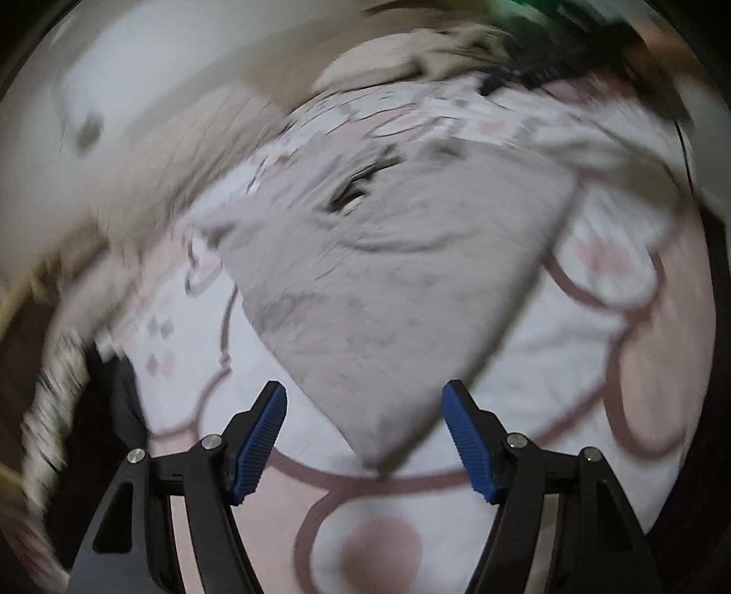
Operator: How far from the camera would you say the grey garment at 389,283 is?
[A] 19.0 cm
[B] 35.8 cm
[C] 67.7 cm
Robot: [A]
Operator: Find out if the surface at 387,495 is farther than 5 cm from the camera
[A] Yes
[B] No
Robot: [A]
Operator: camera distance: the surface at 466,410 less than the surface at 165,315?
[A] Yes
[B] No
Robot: [A]
